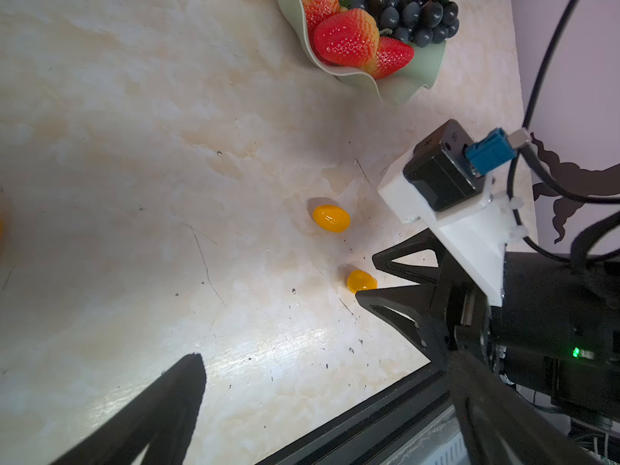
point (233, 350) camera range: 209 mm
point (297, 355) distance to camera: 237 mm
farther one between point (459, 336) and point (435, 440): point (435, 440)
